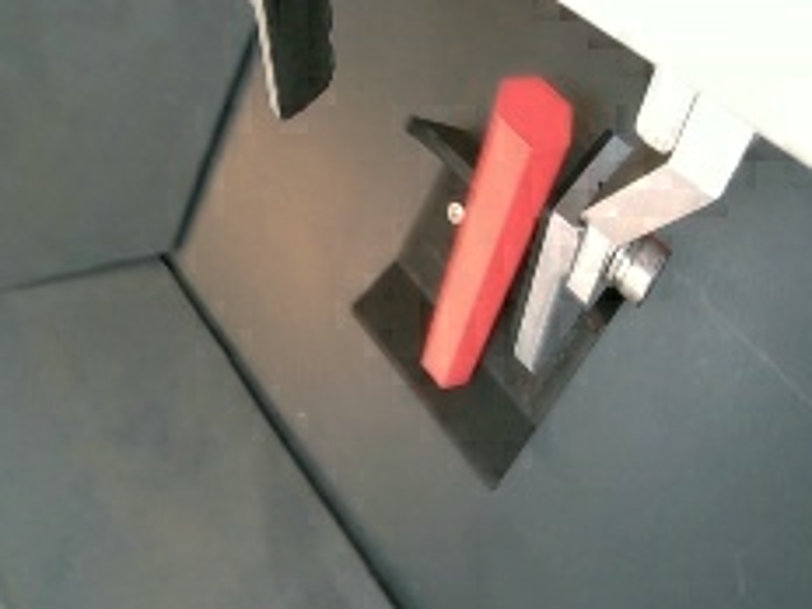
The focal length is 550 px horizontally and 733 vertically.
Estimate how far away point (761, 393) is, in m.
0.273
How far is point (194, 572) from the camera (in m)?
0.393
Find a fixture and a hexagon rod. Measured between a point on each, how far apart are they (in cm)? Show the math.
Fixture: at (474, 379), depth: about 33.4 cm
Hexagon rod: at (484, 232), depth: about 24.0 cm
Difference across the image: about 6.0 cm
Depth difference = 33.4 - 24.0 = 9.4 cm
Straight-line distance = sqrt(difference across the image^2 + depth difference^2) = sqrt(6.0^2 + 9.4^2) = 11.2 cm
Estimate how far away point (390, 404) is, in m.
0.384
